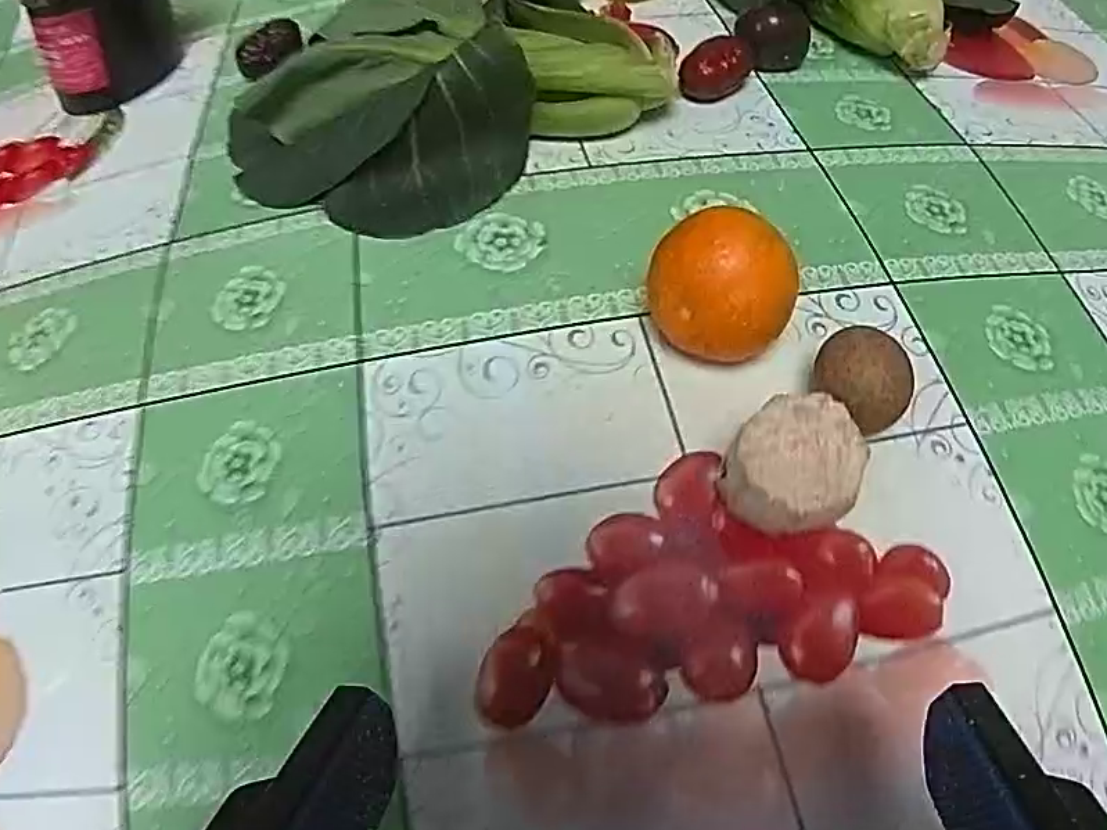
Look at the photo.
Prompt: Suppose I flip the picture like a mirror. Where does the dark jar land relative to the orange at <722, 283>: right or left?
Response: right

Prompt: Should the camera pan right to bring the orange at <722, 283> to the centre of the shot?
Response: yes

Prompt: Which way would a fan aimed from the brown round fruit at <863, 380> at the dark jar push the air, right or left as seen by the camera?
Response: left

